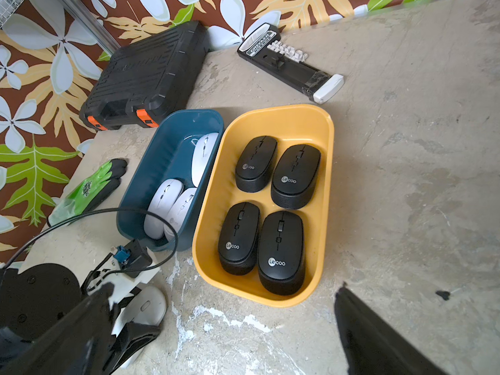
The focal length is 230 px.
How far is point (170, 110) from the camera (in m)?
0.512
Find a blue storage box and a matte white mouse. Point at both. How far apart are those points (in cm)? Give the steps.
Blue storage box: pixel (165, 162), depth ≈ 48.4 cm
Matte white mouse: pixel (204, 149), depth ≈ 43.4 cm
Difference across the image ≈ 8.8 cm
Depth difference = 48.4 − 43.4 = 5.0 cm
Straight-line distance = √(difference across the image² + depth difference²) = √(8.8² + 5.0²) = 10.1 cm
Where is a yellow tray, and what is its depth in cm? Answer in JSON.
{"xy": [295, 124], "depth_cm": 34.7}
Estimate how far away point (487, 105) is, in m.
0.274
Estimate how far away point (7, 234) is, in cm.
61.8
